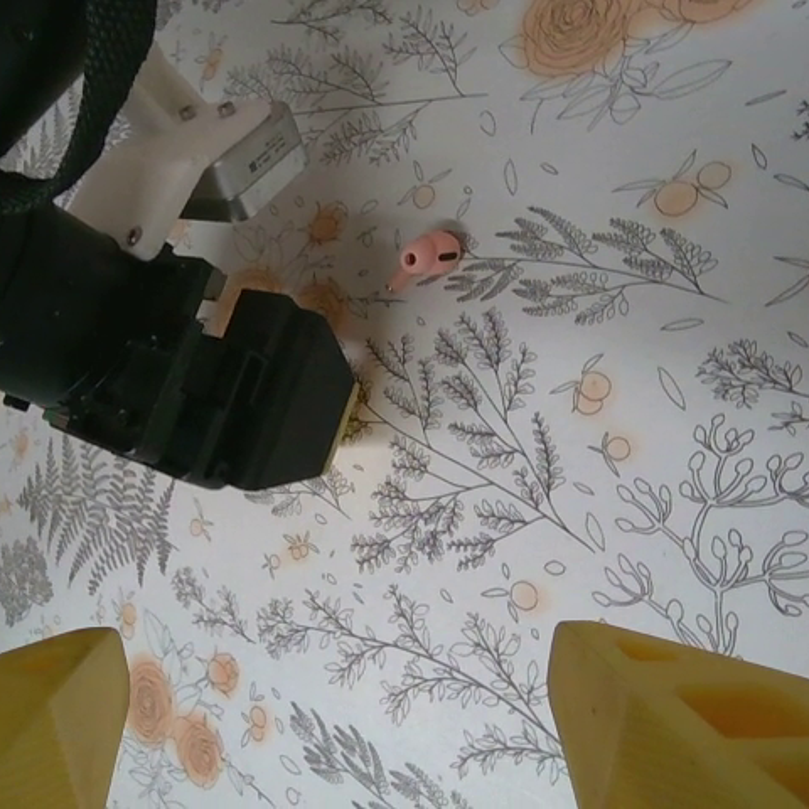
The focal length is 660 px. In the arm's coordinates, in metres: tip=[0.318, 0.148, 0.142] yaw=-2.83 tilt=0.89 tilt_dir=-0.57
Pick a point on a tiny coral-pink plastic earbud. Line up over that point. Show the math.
Tiny coral-pink plastic earbud: at (435, 253)
Where the gripper would land: (608, 592)
Gap right in the image ≈ -0.042 m
Gap up in the image ≈ 0.113 m
Image right, in the arm's axes = (cos(yaw), sin(yaw)) = (cos(-2.83), sin(-2.83)) = (-0.952, -0.307)
Image up, in the arm's axes = (-sin(yaw), cos(yaw)) = (0.307, -0.952)
Move = gap right × image right + gap up × image up = -0.042 × (-0.952, -0.307) + 0.113 × (0.307, -0.952) = (0.075, -0.095) m
Target = tip + move = (0.318, 0.148) + (0.075, -0.095) = (0.393, 0.053) m
Distance to move = √(0.075² + (-0.095)²) = 0.121 m
Lined up to begin with (within 0.02 m)? 0.121 ≥ 0.02, so no
